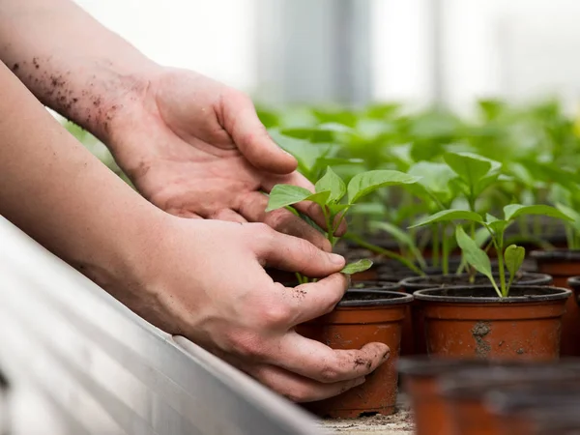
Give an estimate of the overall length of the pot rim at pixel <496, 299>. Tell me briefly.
It's 9.6 centimeters long.
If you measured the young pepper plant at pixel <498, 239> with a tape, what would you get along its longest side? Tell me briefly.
I'd guess 9.7 centimeters.
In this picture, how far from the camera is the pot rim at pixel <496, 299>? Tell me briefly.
Looks like 78.3 centimeters.
